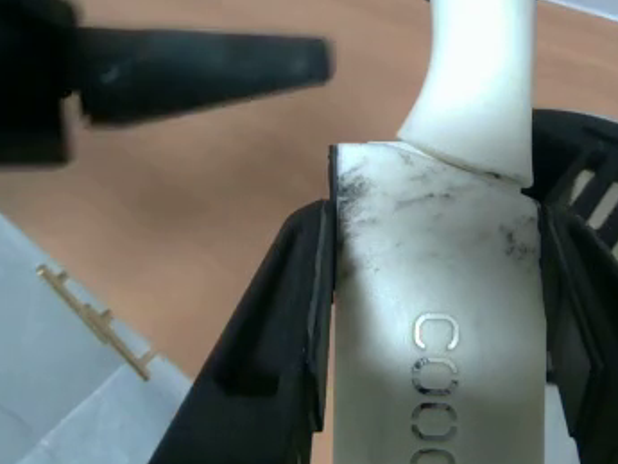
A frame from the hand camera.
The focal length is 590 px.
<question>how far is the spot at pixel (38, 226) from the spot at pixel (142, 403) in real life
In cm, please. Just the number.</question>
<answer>88.0</answer>
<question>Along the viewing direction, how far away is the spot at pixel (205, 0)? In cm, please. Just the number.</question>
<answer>91.1</answer>
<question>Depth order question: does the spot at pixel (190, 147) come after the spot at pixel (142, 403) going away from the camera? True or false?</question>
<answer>false</answer>
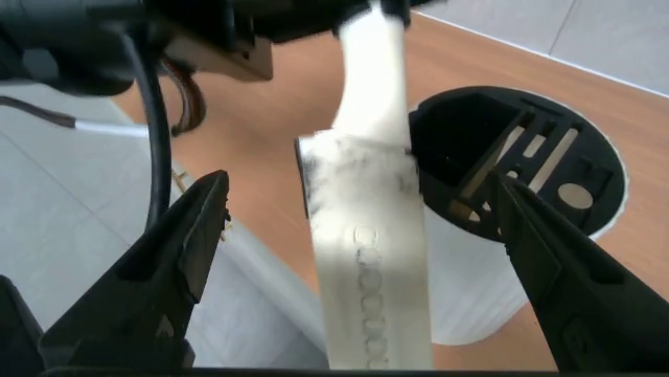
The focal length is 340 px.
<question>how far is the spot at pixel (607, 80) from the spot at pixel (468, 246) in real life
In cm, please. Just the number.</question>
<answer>58.0</answer>
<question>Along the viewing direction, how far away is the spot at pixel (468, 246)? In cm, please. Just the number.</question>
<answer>21.2</answer>
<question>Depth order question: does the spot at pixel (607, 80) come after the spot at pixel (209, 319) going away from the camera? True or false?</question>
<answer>false</answer>
